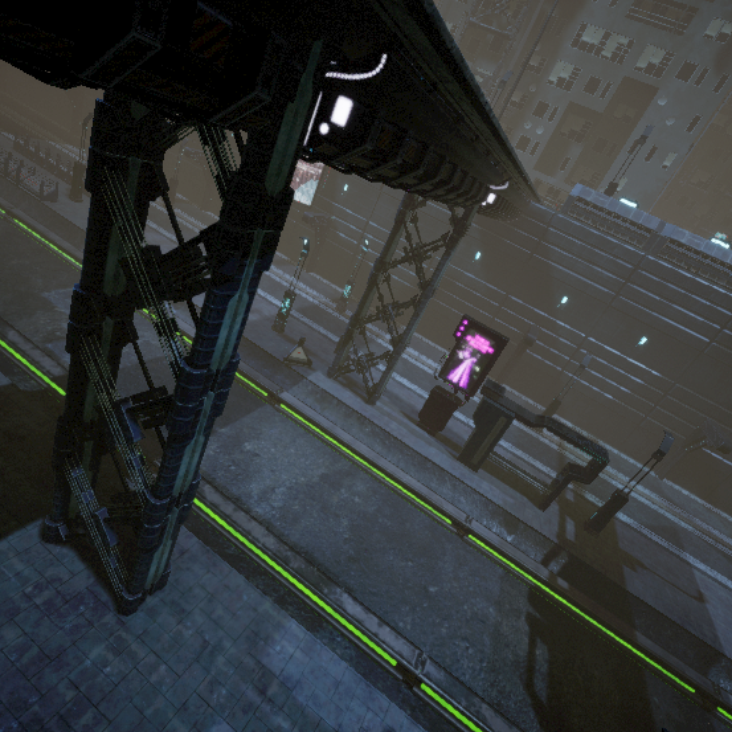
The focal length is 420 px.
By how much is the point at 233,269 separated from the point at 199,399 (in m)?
2.44

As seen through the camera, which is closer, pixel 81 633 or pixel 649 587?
pixel 81 633

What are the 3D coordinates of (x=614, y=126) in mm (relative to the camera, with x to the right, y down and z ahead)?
(23672, -22802, 39842)

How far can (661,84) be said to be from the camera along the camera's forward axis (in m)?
34.3

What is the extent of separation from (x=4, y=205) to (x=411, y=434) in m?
26.5

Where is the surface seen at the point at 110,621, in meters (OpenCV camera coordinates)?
(-5.54, 5.54, 9.30)

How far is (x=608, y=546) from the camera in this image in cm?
1943

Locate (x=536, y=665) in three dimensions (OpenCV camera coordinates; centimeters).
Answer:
(558, 976, 1399)

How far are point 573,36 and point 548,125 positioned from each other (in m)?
6.84

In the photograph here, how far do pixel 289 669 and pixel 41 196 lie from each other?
2980 cm

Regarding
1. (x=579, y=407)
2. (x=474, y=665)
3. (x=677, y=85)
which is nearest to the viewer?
(x=474, y=665)

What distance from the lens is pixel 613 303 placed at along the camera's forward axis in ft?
90.3

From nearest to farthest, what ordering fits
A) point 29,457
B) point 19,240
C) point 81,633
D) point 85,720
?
1. point 85,720
2. point 81,633
3. point 29,457
4. point 19,240

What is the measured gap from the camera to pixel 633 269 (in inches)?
1046

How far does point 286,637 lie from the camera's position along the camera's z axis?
1050 centimetres

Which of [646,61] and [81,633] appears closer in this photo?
[81,633]

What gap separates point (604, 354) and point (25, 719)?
31189mm

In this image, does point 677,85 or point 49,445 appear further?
point 677,85

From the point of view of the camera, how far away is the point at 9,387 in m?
13.4

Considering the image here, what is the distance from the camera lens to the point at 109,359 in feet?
27.8

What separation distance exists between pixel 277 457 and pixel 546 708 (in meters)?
11.9

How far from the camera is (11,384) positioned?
13501 millimetres

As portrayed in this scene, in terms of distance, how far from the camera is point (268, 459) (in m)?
16.9
